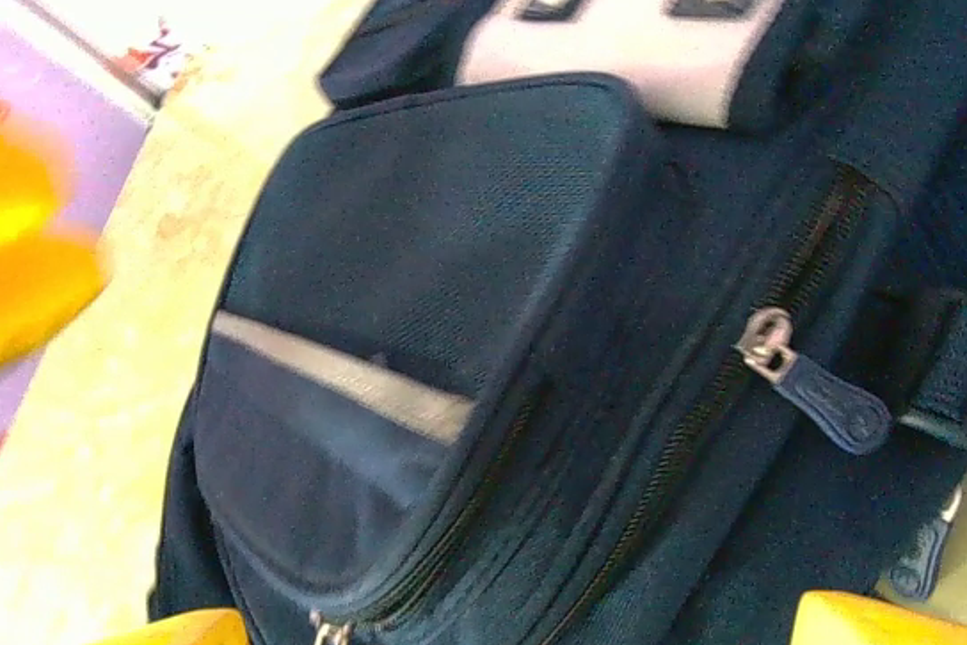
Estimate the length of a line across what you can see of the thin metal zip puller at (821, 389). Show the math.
Actual size ≈ 4.0 cm
Edges: (749, 321), (879, 444)
Size in the image = √((879 - 749)² + (444 - 321)²) = 179 px
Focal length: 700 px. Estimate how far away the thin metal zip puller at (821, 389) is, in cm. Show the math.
Distance = focal length × actual size / size in the image = 700 × 4.0 / 179 = 15.6 cm
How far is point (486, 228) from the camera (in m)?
0.19
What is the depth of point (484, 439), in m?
0.15
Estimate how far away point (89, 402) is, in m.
0.52
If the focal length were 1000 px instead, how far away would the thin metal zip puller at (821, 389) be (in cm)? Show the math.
Distance = focal length × actual size / size in the image = 1000 × 4.0 / 179 = 22.3 cm
